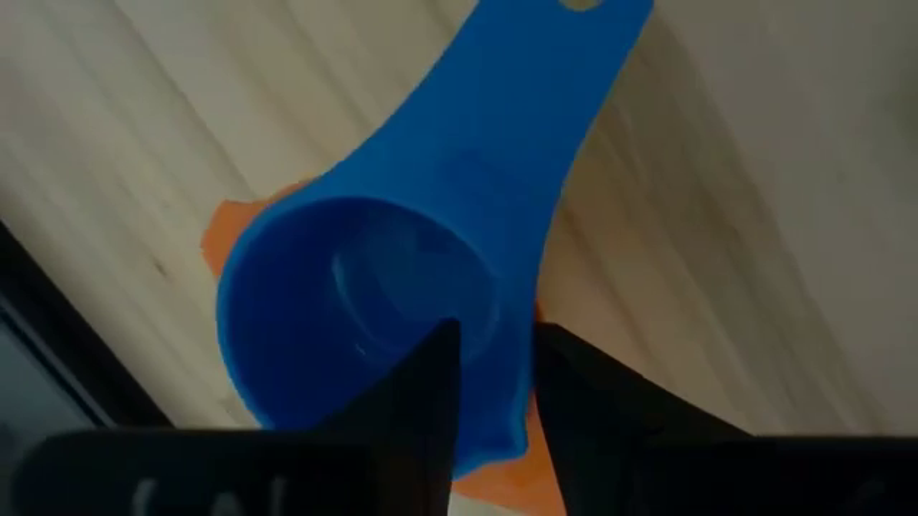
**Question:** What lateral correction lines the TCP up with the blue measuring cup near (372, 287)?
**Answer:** Probably 3.7 centimeters left.

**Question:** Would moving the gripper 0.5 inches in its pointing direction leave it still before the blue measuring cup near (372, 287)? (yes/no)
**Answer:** Yes.

